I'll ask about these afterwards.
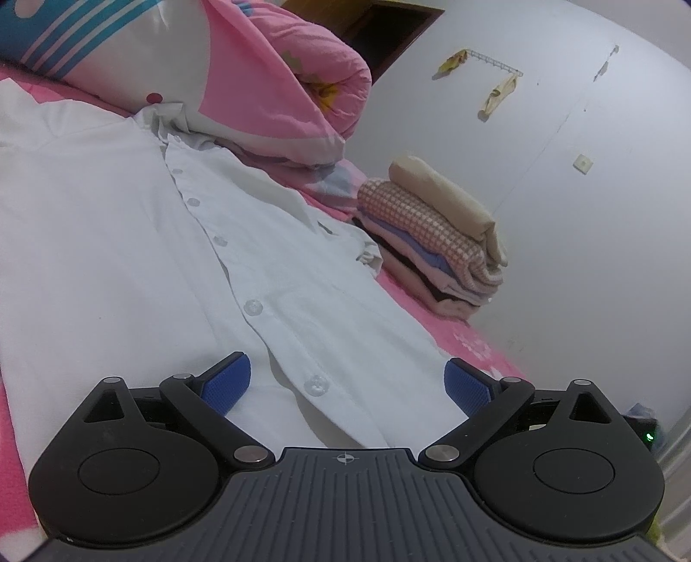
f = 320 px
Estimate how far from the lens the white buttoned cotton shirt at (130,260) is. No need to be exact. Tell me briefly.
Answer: It's about 14 centimetres away.
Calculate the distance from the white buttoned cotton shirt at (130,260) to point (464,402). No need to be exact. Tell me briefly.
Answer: Approximately 17 centimetres.
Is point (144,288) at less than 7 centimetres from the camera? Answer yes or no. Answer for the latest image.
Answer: no
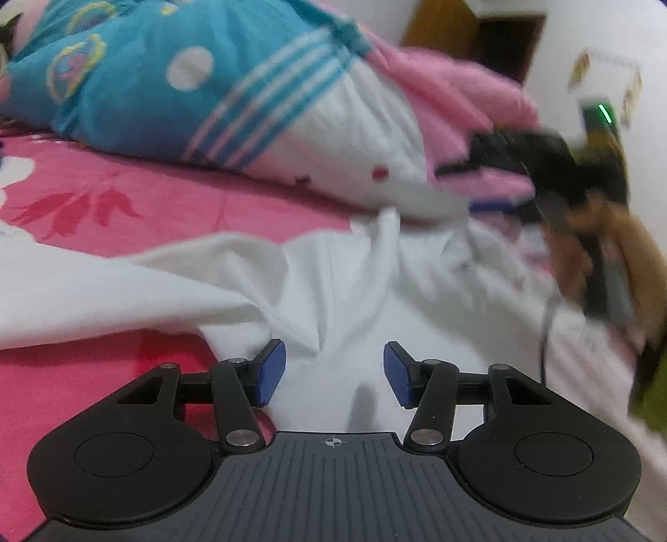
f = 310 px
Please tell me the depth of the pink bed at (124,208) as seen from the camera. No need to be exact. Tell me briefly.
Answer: Approximately 23 centimetres.
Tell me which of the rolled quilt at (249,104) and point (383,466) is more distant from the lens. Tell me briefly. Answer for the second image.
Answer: The rolled quilt at (249,104) is farther.
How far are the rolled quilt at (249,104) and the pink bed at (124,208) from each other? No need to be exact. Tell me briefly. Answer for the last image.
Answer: 17 centimetres or so.
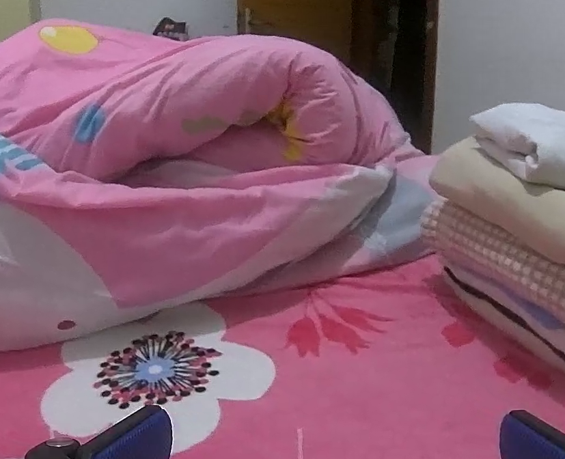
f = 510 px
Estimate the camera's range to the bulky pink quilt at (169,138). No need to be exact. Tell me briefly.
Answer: The camera is 64 centimetres from the bulky pink quilt at (169,138).
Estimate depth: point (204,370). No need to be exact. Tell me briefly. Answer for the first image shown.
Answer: Estimated at 12 centimetres.
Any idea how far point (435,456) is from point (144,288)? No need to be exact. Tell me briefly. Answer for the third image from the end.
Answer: Around 14 centimetres, point to point.
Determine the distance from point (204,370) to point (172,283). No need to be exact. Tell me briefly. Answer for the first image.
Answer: ~6 centimetres
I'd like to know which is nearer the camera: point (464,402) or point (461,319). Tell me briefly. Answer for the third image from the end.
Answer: Point (464,402) is closer.
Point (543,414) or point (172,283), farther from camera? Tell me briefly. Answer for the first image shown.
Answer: Point (172,283) lies farther out.
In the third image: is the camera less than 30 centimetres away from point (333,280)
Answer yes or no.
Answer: no
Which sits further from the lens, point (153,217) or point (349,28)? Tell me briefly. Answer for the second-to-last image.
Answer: Point (349,28) is more distant.
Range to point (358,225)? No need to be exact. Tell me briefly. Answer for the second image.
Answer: The depth is 35 centimetres.
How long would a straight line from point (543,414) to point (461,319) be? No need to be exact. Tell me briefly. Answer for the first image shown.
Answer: Roughly 62 centimetres.
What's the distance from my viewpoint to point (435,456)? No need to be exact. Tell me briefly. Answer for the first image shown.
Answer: Point (435,456) sits about 6 centimetres away.
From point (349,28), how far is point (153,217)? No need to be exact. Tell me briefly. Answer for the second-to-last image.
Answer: ~33 centimetres
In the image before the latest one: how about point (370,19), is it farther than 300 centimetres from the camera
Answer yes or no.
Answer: no
